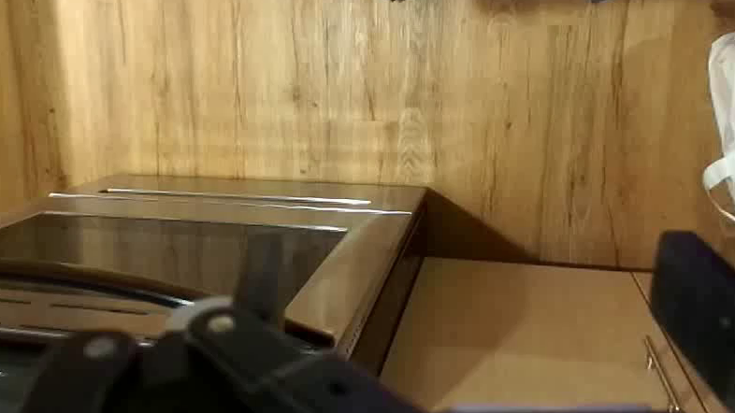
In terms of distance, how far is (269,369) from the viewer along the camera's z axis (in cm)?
10.0

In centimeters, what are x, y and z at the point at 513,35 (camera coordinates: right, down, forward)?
(29.3, -34.5, 138.1)

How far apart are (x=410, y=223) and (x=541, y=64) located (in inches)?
17.50

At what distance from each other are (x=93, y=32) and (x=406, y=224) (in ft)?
2.964

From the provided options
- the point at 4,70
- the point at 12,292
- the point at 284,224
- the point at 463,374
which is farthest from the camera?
the point at 4,70

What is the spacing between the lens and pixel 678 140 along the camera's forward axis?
1367mm

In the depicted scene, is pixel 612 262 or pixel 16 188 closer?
pixel 612 262

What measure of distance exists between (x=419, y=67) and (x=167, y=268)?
703mm

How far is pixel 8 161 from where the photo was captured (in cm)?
170.2

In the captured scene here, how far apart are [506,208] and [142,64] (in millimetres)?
885

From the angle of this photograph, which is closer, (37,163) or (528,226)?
(528,226)

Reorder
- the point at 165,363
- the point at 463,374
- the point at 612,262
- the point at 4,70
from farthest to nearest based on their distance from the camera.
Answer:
the point at 4,70 > the point at 612,262 > the point at 463,374 > the point at 165,363

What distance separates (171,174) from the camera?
63.55 inches

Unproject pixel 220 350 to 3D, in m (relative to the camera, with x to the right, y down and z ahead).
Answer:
(-0.024, 0.023, 0.109)

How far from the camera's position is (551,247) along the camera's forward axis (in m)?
1.474

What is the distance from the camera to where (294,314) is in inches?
31.52

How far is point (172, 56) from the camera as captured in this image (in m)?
1.541

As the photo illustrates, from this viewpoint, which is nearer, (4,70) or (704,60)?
(704,60)

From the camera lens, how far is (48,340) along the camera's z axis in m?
0.715

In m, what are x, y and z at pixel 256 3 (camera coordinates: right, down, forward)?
(-0.241, -0.442, 1.470)

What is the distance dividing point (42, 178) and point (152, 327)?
112.8 cm

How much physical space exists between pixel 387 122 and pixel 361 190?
158 millimetres

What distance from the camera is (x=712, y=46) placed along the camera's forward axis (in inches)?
50.86
